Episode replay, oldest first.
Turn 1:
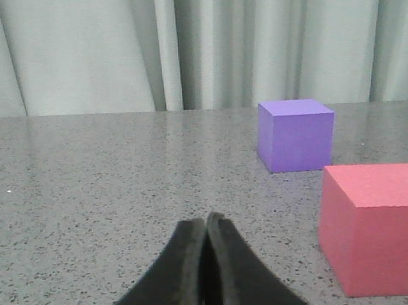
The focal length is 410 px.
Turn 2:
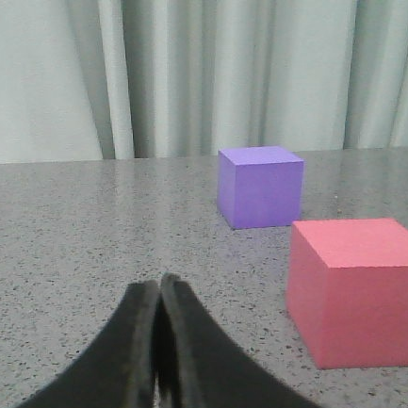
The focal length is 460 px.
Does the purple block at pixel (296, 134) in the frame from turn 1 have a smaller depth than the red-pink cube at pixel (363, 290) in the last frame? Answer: nope
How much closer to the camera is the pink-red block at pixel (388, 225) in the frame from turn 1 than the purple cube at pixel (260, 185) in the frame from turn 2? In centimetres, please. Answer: 17.6 cm
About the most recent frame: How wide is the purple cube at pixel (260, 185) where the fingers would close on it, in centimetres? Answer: about 7.9 cm
